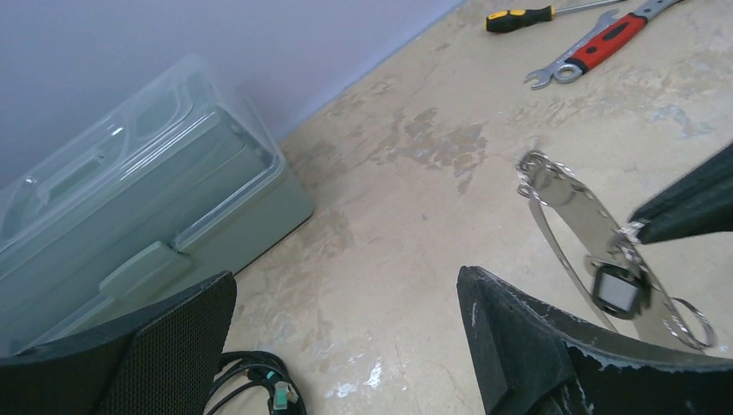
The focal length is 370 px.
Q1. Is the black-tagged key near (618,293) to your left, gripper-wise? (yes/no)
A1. No.

